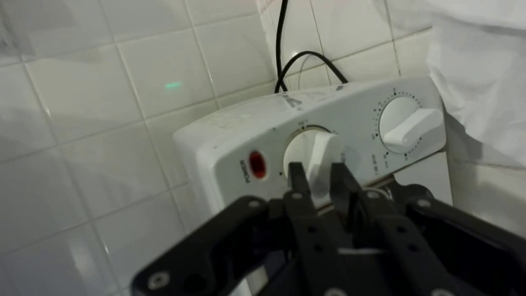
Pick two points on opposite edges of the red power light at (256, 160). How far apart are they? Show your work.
Physical span ≈ 1.7 cm
Edge pixels: (254, 151), (260, 178)
Span in the image = sqrt((260 - 254)^2 + (178 - 151)^2) = 28 px
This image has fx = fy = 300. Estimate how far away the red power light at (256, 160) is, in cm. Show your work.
Distance = focal length * physical span / span in the image = 300 * 1.7 / 28 = 18.2 cm
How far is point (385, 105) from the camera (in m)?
0.205
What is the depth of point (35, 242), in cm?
40.5
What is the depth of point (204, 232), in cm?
10.3
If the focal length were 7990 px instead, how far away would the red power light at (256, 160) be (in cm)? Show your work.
Distance = focal length * physical span / span in the image = 7990 * 1.7 / 28 = 485.1 cm
